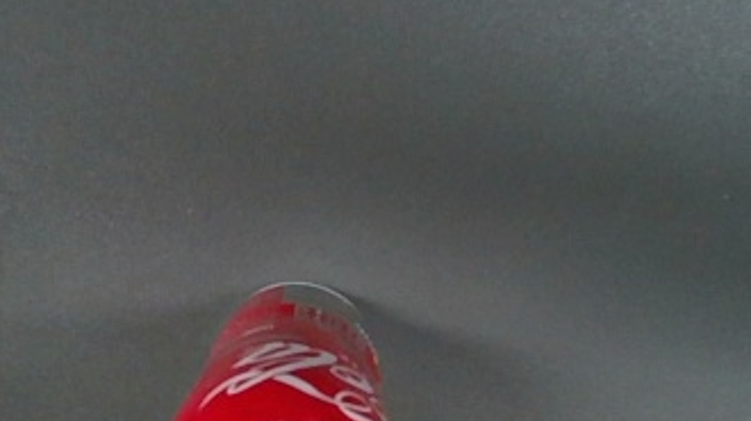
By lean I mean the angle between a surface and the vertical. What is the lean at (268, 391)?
11°

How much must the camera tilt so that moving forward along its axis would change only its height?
7°

